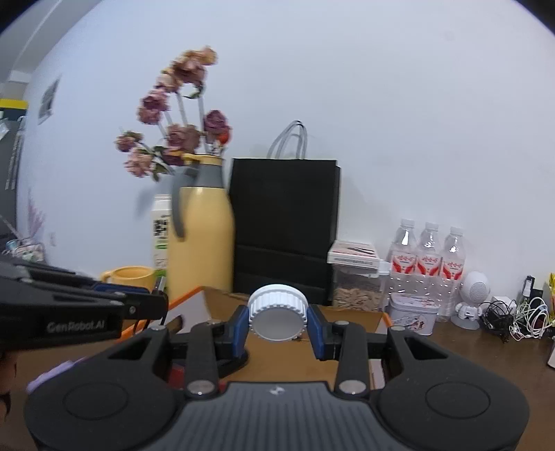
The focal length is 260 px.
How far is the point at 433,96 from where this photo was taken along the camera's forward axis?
0.475 m

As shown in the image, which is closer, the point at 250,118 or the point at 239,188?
the point at 239,188

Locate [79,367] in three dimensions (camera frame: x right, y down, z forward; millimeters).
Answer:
(-56, 33, 51)

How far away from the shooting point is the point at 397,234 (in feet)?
1.850

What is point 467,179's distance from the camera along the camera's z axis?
48.6 cm

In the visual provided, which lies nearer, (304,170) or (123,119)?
(304,170)

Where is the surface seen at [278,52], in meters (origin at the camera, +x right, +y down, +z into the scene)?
(0.000, -0.564, 0.579)

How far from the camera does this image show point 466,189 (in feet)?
1.612

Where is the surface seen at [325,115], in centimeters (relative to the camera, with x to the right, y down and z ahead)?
(11.8, -33.9, 57.8)

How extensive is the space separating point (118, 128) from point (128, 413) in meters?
1.125

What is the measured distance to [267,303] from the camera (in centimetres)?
13.8

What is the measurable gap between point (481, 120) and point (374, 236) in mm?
439

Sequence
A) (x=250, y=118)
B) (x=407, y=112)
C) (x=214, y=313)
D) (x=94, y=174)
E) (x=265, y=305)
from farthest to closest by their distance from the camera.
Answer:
(x=94, y=174) > (x=250, y=118) > (x=407, y=112) > (x=214, y=313) > (x=265, y=305)

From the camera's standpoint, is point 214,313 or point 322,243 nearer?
point 214,313

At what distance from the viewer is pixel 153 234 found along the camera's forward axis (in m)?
0.574

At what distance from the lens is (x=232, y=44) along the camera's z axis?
0.613m

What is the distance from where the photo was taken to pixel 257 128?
63.9 centimetres

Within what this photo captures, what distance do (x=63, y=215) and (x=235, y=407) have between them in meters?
1.556

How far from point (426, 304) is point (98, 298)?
536 mm

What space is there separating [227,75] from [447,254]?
2.543 feet

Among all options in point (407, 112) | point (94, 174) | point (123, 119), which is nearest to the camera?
point (407, 112)

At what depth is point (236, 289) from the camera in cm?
60.0

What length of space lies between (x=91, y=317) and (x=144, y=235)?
846 mm
